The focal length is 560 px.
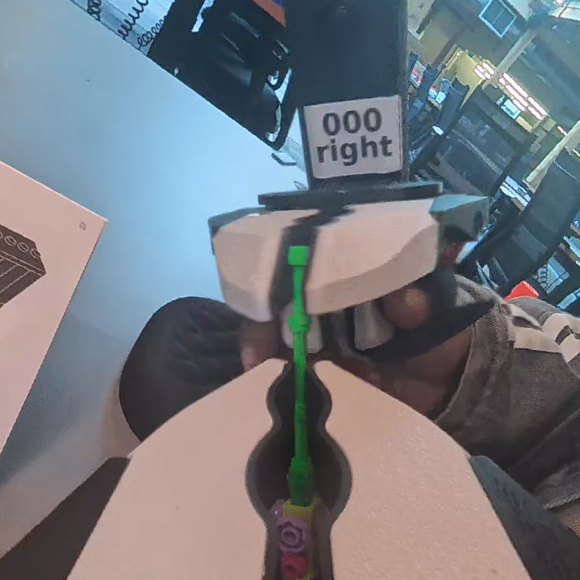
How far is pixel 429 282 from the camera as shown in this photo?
17.9 centimetres

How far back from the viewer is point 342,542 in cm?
7.3

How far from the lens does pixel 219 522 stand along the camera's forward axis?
7.7cm

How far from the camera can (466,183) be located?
11.172 feet

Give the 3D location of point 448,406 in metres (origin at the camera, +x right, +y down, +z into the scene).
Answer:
(0.076, 0.057, 0.256)

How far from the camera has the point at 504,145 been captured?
3319 mm

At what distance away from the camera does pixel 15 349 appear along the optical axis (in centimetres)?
17.4

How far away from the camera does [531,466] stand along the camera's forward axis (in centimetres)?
24.5

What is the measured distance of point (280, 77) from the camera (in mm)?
2235

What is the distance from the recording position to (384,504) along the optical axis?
0.262 ft
